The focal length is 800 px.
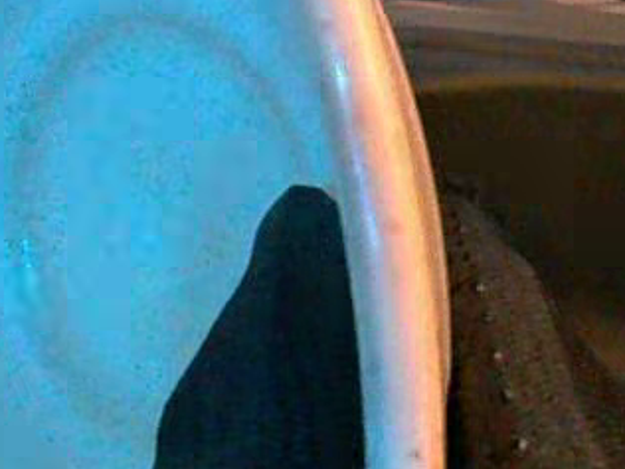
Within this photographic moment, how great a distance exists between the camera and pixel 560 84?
16.43 inches

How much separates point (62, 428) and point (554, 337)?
9.8 cm

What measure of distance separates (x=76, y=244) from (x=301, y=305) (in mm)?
74

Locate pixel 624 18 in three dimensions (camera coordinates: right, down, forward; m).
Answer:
(0.183, -0.127, 0.450)

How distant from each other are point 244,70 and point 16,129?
0.052m

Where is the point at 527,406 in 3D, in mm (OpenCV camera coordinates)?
(17, 13, 63)

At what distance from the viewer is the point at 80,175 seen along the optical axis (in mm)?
131

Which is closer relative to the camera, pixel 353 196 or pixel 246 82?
pixel 353 196

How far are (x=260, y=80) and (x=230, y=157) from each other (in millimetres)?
14

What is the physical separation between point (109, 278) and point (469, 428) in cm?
8.3

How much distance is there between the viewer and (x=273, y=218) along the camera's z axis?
0.273ft

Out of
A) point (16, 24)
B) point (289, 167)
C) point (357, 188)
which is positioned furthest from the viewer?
point (16, 24)

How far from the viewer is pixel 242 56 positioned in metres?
0.103

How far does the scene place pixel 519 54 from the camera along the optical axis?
43.8 centimetres

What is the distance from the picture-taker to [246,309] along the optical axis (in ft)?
0.241

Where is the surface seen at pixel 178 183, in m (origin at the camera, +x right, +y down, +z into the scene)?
(-0.020, -0.008, 0.119)

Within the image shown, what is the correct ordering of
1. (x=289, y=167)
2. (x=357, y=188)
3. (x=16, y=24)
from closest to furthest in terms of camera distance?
(x=357, y=188) → (x=289, y=167) → (x=16, y=24)

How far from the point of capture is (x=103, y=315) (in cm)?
13.4

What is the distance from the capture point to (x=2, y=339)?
143 mm

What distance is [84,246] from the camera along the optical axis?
0.441 feet

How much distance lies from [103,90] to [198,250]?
30 millimetres

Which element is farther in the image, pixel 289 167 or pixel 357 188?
pixel 289 167
